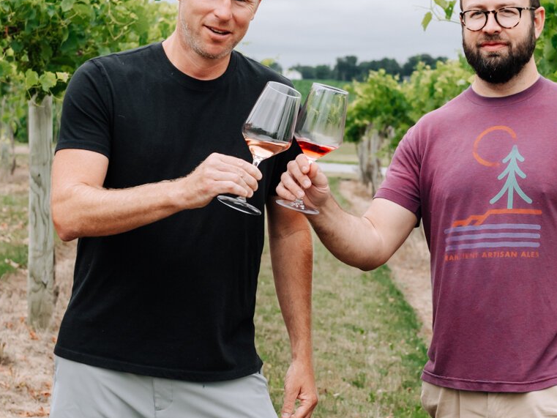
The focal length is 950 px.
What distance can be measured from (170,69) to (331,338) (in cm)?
739

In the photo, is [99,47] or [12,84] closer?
[99,47]

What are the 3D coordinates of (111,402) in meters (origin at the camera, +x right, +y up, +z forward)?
(-0.44, -0.51, 2.60)

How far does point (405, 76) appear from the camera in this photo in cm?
2807

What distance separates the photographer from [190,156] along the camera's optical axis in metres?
2.59

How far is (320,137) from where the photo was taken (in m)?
2.46

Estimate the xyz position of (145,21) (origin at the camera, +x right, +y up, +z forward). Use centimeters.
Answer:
(-116, 164, 843)

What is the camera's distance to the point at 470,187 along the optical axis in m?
2.83

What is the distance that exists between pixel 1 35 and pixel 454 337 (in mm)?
6153

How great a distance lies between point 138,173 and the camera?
2.57 m

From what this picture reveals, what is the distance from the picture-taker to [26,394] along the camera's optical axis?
278 inches

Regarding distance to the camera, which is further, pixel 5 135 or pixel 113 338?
pixel 5 135

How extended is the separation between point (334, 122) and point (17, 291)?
8723 mm

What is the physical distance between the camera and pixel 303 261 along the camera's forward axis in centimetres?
288

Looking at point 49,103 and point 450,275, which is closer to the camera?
point 450,275

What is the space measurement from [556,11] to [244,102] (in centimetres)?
413

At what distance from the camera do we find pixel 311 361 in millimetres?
2836

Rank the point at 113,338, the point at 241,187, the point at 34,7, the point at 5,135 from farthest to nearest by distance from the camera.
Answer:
the point at 5,135
the point at 34,7
the point at 113,338
the point at 241,187

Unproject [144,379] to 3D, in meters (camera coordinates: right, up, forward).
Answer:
(-0.36, -0.46, 2.62)

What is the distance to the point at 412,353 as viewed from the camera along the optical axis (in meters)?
9.43

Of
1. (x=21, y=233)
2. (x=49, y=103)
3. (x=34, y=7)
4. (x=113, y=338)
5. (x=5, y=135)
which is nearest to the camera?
(x=113, y=338)

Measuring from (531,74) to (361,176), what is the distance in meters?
31.4

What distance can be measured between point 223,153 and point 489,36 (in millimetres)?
893
